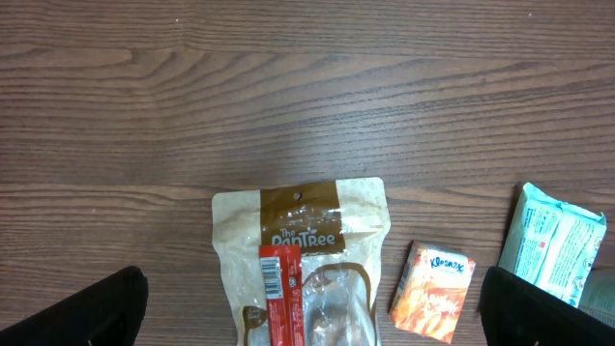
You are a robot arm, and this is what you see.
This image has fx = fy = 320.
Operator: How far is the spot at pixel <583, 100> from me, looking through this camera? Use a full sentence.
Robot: Looking through the camera, the spot at pixel <583, 100> is about 11.6 in away.
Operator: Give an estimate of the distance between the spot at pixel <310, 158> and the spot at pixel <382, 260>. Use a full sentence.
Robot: The spot at pixel <310, 158> and the spot at pixel <382, 260> are 4.5 in apart.
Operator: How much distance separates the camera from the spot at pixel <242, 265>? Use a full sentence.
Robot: The camera sees the spot at pixel <242, 265> at a depth of 10.5 in.
